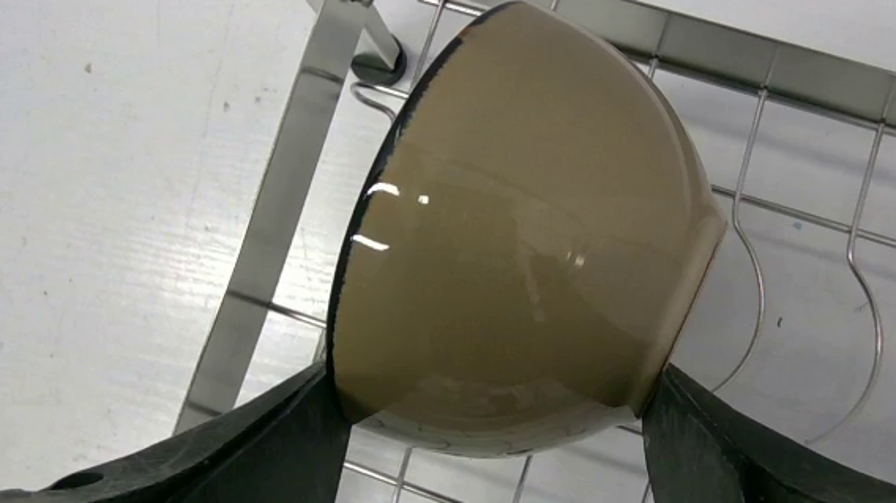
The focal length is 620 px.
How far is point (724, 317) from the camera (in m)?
0.24
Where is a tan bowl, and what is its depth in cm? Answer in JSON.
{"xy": [538, 226], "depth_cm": 10.8}
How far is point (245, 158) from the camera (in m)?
0.26
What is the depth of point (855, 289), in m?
0.24
